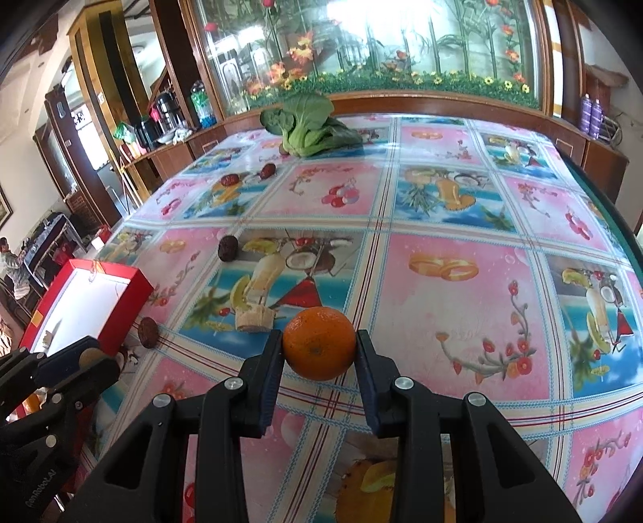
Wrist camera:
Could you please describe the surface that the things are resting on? They are on a table covered with a colourful patterned cloth in pink and blue squares.
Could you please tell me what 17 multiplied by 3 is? It is 51.
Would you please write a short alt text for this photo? A black robot gripper reaches toward an orange on a patterned tablecloth, with leafy greens, small brown items and a red and white box nearby.
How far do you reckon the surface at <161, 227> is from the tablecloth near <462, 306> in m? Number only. 0.380
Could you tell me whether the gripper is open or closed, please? It is open.
